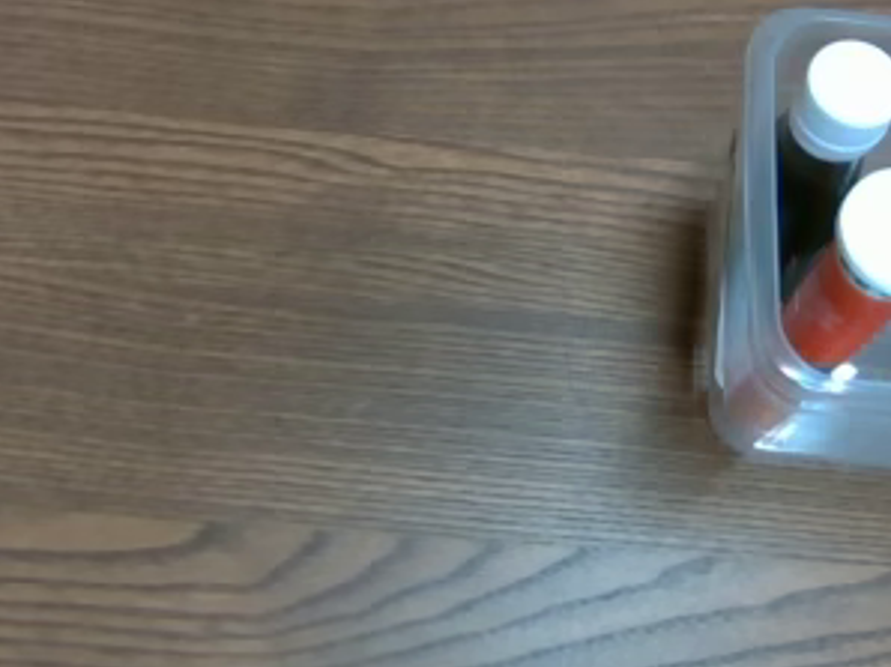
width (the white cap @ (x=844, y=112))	2.8 cm
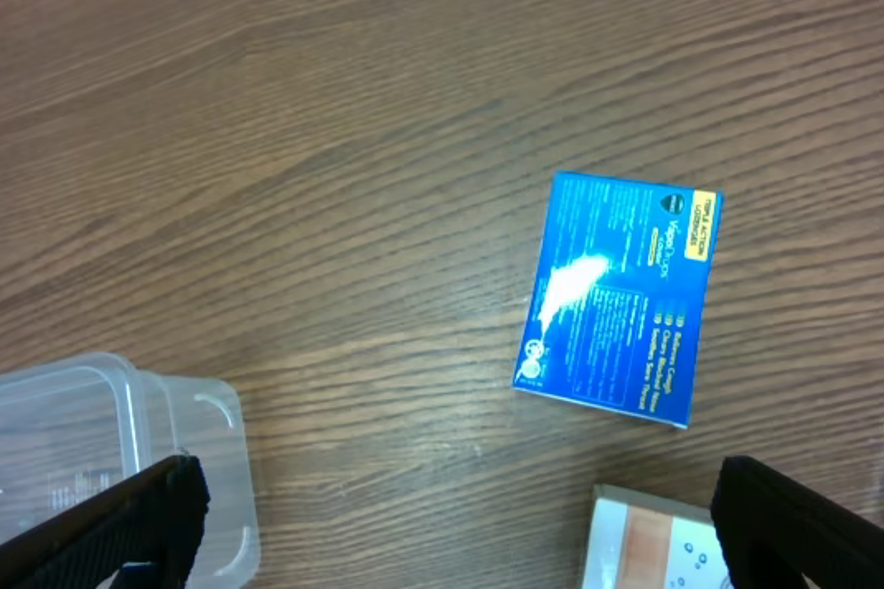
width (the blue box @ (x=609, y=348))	8.0 cm
